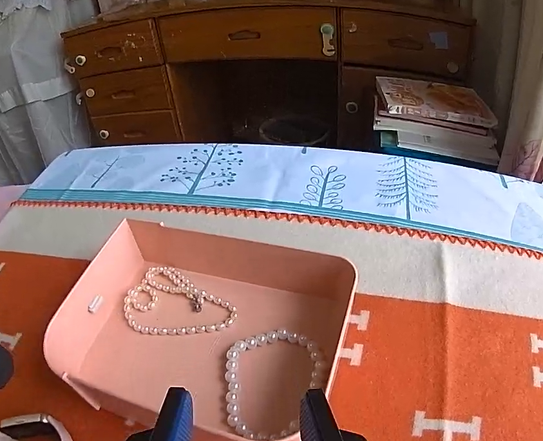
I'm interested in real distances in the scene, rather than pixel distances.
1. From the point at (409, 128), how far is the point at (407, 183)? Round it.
~45 centimetres
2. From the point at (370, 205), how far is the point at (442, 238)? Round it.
~7 centimetres
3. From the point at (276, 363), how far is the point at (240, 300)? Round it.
~6 centimetres
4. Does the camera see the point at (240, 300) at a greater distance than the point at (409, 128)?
No
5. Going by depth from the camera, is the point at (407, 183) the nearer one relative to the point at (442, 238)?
No
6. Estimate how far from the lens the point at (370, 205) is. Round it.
~36 centimetres
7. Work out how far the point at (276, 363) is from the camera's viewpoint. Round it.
~24 centimetres
